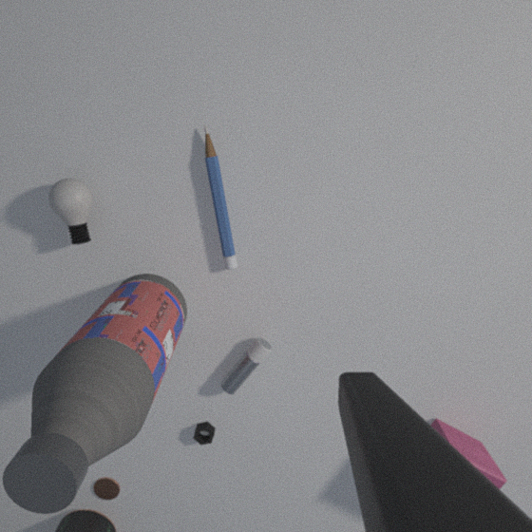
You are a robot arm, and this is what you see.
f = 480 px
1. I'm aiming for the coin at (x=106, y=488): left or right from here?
Left
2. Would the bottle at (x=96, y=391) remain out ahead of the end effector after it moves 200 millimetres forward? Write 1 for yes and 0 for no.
0
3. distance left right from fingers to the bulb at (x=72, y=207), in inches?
Left by 4.3 inches
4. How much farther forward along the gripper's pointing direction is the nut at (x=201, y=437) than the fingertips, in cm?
25.5 centimetres
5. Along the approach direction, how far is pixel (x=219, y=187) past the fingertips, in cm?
25.2 centimetres
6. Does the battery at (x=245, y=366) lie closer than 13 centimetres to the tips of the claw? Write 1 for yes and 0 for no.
0
